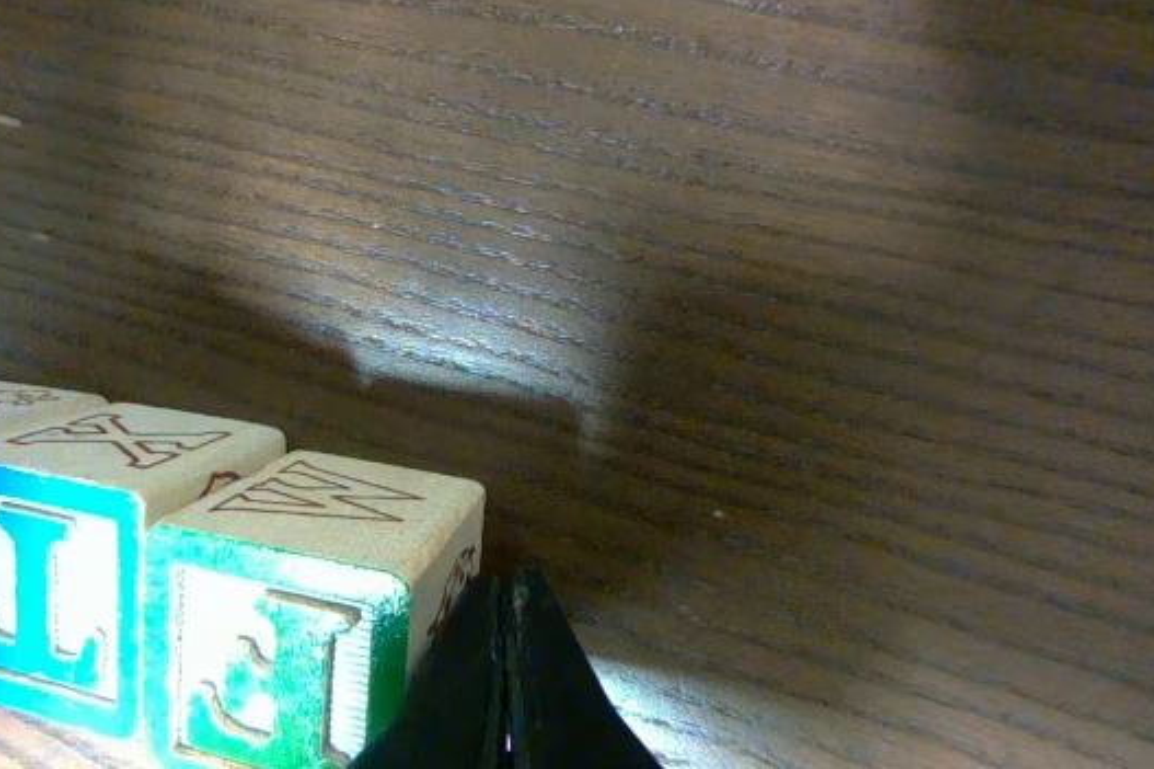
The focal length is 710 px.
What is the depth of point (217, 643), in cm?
7.3
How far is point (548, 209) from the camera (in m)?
0.088
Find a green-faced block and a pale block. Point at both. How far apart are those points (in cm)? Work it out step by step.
Green-faced block: at (309, 568), depth ≈ 7.0 cm
Pale block: at (47, 496), depth ≈ 7.6 cm
Difference across the image ≈ 3.0 cm
Depth difference = 7.6 - 7.0 = 0.6 cm
Total distance = √(difference across the image² + depth difference²) = √(3.0² + 0.6²) = 3.1 cm
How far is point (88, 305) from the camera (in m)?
0.107
